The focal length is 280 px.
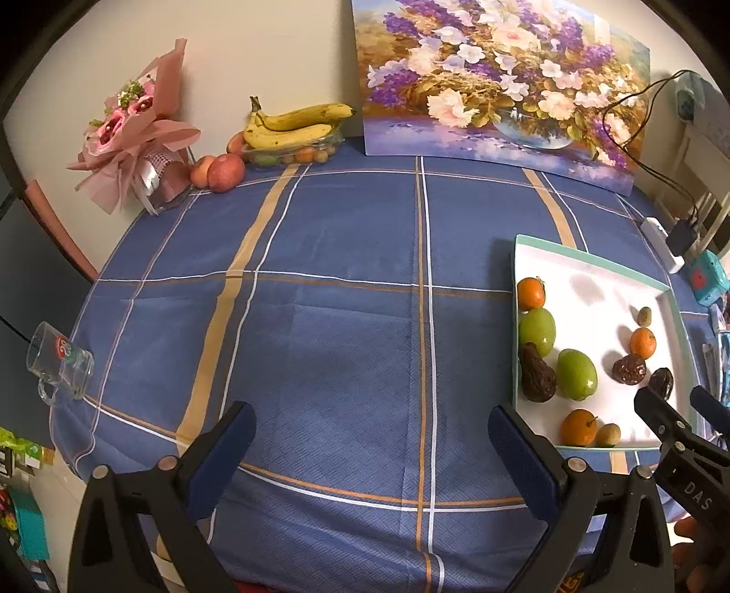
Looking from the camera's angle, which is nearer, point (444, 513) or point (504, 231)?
point (444, 513)

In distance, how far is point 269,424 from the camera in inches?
8.90

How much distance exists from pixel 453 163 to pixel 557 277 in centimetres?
26.8

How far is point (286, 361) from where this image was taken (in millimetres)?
256

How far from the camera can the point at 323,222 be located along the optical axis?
34.8 centimetres

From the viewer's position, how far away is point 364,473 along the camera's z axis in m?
0.20

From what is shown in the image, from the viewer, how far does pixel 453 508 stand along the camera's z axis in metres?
0.18

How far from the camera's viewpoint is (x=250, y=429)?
98mm

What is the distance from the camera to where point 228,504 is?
0.19 metres

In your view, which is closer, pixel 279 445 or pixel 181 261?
pixel 279 445

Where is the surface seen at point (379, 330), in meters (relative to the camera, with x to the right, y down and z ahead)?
(0.010, 0.010, 0.265)

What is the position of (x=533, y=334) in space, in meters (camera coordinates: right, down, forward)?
(0.142, 0.012, 0.213)

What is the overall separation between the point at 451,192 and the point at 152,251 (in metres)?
0.51

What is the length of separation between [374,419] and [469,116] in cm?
47.5

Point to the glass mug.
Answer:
(62, 365)

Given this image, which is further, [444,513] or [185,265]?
[185,265]

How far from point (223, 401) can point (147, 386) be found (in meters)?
0.12

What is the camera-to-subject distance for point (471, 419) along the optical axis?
21.6 cm
